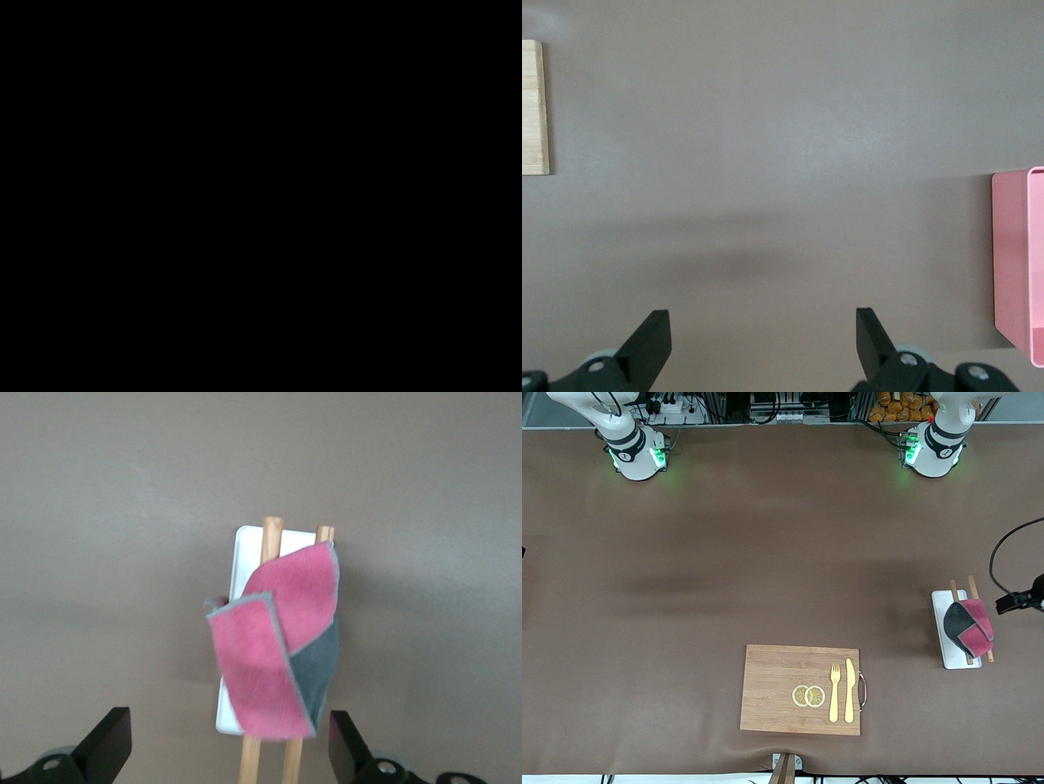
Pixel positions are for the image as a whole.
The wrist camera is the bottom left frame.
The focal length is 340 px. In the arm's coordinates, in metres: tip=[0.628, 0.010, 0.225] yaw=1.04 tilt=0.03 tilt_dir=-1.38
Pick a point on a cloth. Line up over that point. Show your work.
Cloth: pixel (276, 650)
Where the gripper would land: (241, 670)
Gap right in the picture ≈ 0.027 m
Gap up in the picture ≈ 0.018 m
Picture right, in the arm's axes = (cos(yaw), sin(yaw)) = (cos(1.04), sin(1.04)) = (0.506, 0.862)
Picture up, in the arm's axes = (-sin(yaw), cos(yaw)) = (-0.862, 0.506)
Move = gap right · picture right + gap up · picture up = 0.027 · (0.506, 0.862) + 0.018 · (-0.862, 0.506) = (-0.002, 0.032) m
New position = tip + move = (0.628, 0.010) + (-0.002, 0.032) = (0.626, 0.042) m
Length of the move = √((-0.002)² + 0.032²) = 0.032 m
Lined up before moving (within 0.02 m)? 0.032 ≥ 0.02, so no
